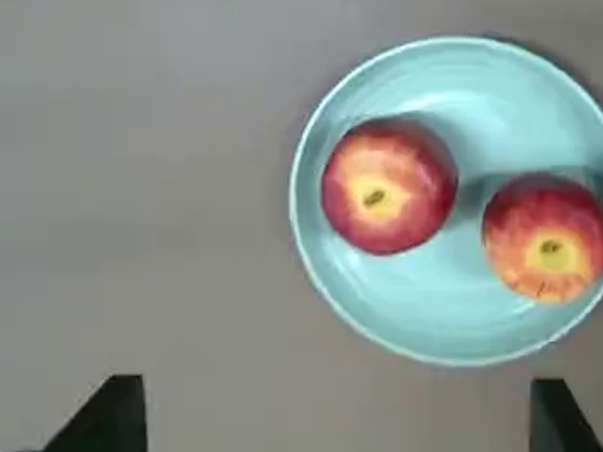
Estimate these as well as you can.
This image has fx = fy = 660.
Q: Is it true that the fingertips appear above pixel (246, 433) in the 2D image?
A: yes
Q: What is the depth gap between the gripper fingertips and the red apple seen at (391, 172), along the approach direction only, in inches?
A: 7.6
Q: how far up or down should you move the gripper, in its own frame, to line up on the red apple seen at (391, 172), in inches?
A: 1.1 up
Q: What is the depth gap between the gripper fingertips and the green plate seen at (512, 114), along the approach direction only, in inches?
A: 9.5
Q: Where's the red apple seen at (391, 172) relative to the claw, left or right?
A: right
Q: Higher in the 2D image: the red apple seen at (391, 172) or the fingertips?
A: the red apple seen at (391, 172)
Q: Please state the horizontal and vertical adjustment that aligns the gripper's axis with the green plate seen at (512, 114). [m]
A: 0.083 to the right / 0.056 up
